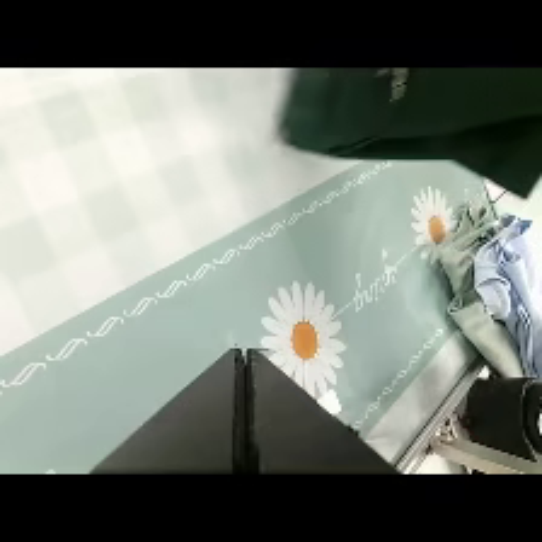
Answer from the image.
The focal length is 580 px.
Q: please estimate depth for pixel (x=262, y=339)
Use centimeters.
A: Around 54.7 centimeters.
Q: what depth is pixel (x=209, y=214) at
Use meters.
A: Around 0.529 meters.
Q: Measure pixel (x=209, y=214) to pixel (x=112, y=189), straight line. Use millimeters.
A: Around 98 millimeters.
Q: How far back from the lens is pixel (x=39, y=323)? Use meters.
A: Around 0.410 meters.
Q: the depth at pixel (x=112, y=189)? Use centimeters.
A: Around 46.6 centimeters.
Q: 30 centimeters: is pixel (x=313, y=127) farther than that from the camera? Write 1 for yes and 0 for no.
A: 1
